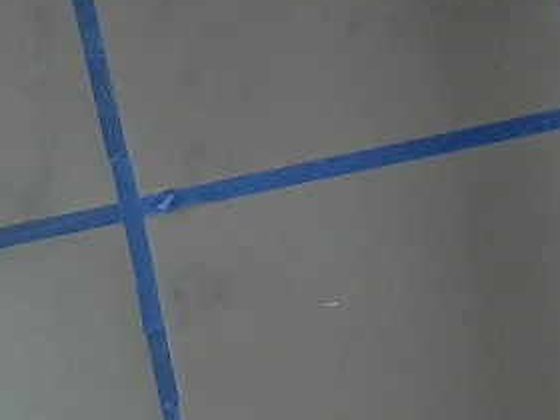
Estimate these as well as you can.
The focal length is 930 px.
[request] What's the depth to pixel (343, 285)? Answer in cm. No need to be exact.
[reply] 48 centimetres
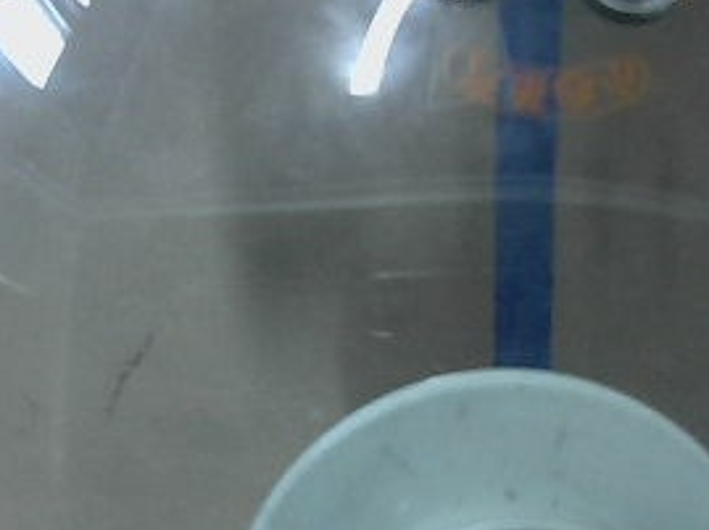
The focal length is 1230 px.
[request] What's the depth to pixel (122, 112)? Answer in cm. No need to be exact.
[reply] 20 centimetres
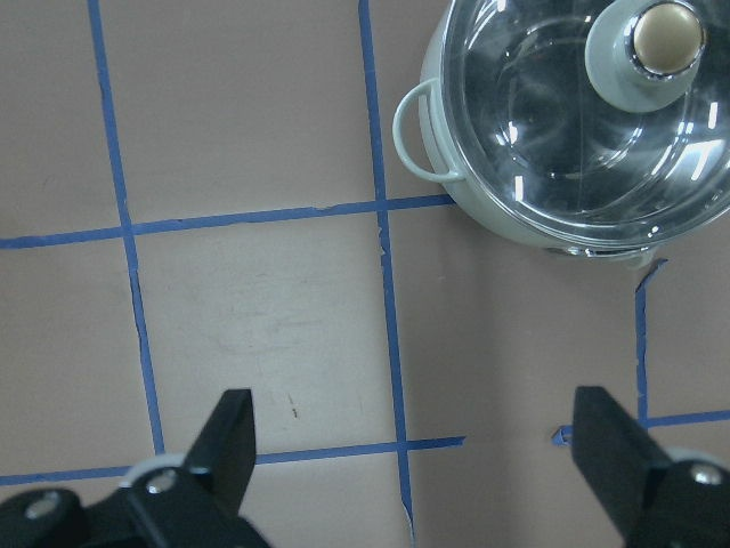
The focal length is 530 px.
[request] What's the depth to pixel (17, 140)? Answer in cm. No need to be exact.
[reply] 48 centimetres
